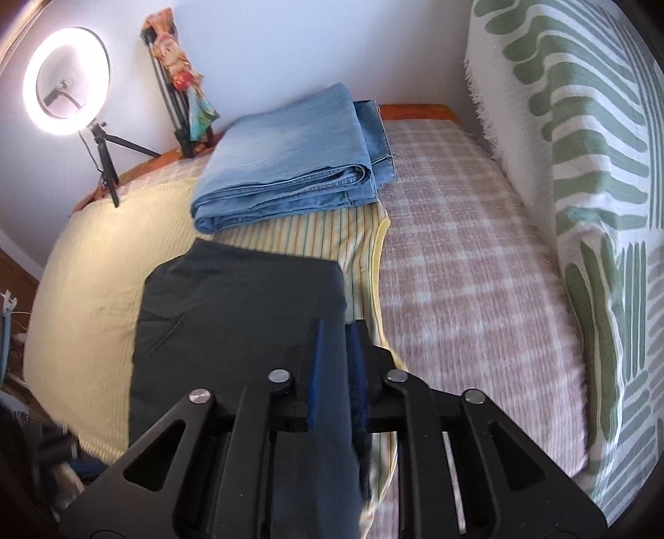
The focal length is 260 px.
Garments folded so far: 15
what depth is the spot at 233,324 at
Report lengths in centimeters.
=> 21.7
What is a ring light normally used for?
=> A ring light is normally used to provide even illumination for photography or video recording.
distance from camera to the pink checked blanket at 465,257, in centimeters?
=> 24.4
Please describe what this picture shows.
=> The picture shows a robot's or hand-held gripper's dark jaws over a bed on which folded denim and a dark piece of fabric are lying, with a lit ring light on a small tripod in the background.
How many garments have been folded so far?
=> 15 garments.
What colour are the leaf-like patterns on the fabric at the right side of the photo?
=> The leaf-like patterns are green.
